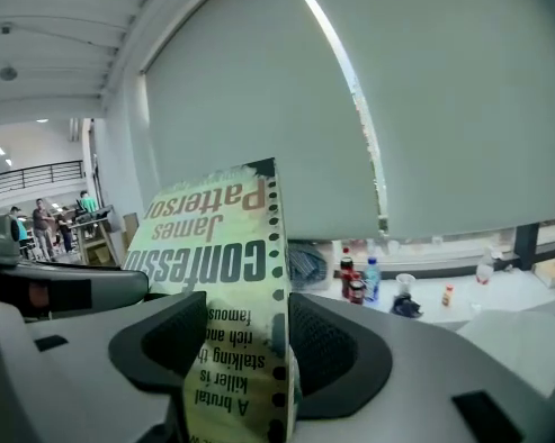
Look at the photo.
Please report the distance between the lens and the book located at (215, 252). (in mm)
127mm
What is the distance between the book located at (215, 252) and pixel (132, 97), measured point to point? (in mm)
2133mm
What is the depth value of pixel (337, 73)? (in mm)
564mm
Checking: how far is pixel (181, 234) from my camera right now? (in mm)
138mm
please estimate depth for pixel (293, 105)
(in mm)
686mm
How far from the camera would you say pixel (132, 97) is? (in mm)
1078mm
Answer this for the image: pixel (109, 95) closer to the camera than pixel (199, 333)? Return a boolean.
false
